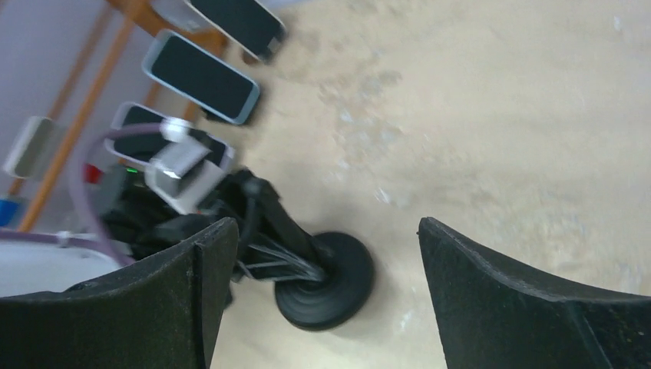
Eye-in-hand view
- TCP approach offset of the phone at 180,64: 14 inches
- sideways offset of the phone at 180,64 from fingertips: 9 inches to the left
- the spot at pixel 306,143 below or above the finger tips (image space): above
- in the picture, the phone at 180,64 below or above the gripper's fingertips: above
